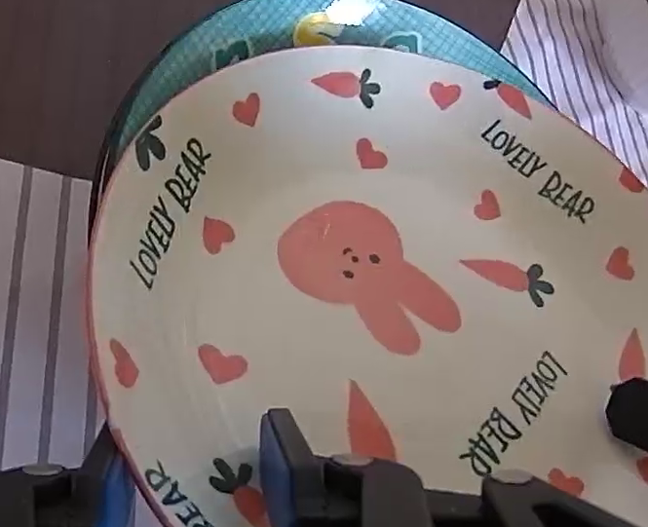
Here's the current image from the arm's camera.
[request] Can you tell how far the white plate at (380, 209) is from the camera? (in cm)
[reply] 21.3 cm.
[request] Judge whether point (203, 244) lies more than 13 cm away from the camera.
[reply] Yes.
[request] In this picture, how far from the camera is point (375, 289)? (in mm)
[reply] 200 mm.
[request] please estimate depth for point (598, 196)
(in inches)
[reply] 9.0 in.
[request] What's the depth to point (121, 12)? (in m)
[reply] 0.252 m.
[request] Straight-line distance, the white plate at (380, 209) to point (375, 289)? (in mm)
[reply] 26 mm.
